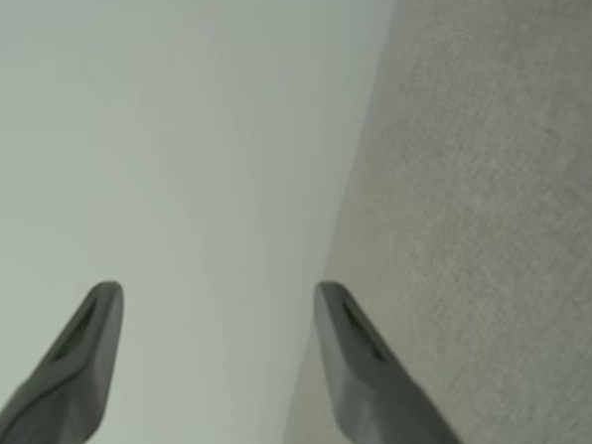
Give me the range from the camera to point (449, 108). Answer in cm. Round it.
Around 27 cm.
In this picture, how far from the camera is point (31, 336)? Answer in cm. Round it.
Maybe 68 cm.
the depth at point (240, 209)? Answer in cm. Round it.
It's roughly 63 cm from the lens.
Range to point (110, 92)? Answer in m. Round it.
0.54 m.
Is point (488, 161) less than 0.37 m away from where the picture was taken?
Yes.
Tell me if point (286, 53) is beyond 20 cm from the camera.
Yes.
